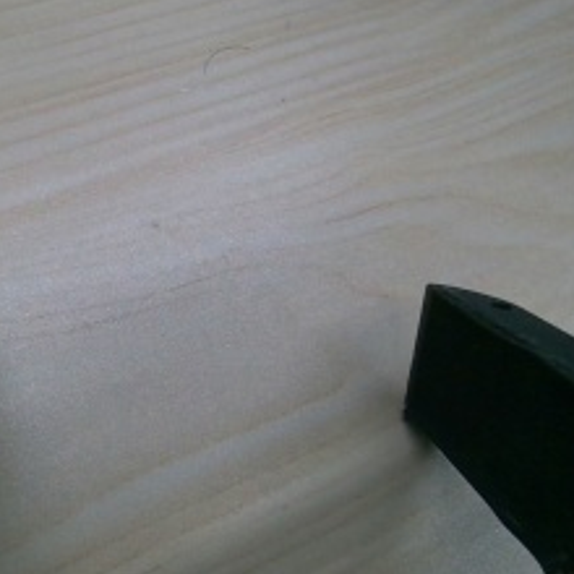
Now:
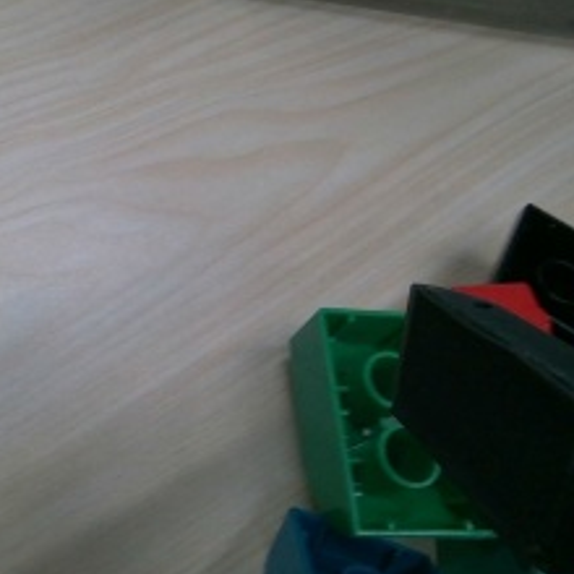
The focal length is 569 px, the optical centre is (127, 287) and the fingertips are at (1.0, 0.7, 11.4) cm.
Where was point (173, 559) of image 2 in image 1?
out of view
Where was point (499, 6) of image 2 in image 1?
out of view
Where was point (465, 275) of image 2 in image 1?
out of view
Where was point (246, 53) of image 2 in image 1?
out of view
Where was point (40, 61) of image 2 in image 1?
[348, 22]
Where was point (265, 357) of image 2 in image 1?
out of view
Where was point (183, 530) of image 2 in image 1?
out of view
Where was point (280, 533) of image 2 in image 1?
out of view
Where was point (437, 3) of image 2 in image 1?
out of view
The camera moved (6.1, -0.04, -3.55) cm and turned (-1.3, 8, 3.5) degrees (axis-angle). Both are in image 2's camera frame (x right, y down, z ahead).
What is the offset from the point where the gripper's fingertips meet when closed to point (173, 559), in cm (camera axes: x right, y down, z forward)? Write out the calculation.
Same point in image 1: out of view, so can't triangulate
Depth by eye ≈ 12.3 cm
Right of the camera = (x - centre x) · depth / focal length = (173 - 127) · 12.3 / 569 = 1.0 cm
Down from the camera = (y - centre y) · depth / focal length = (559 - 287) · 12.3 / 569 = 5.9 cm
Offset = (right, down, depth) - fingertips = (1.0, 5.9, 12.3) - (1.0, 0.7, 11.4) = (0.0, 5.2, 0.9) cm
Between the fingers? no
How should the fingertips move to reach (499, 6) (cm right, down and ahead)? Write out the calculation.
Same point in image 1: out of view, so can't triangulate
Depth by eye ≈ 20.8 cm
Right of the camera ≈ 13.8 cm
Down from the camera ≈ -10.4 cm
Offset = (right, down, depth) - fingertips = (13.8, -10.4, 20.8) - (1.0, 0.7, 11.4) = (12.8, -11.1, 9.4) cm
Between the fingers? no
